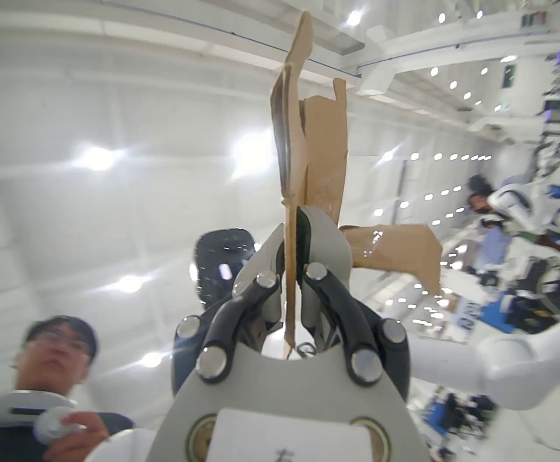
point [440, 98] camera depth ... 5.61 m
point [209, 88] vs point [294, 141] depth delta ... 3.60 m
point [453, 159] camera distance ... 6.43 m
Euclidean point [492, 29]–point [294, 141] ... 5.59 m
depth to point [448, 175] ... 6.42 m
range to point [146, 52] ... 3.16 m
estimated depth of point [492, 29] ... 3.15 m
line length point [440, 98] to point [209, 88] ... 5.96 m
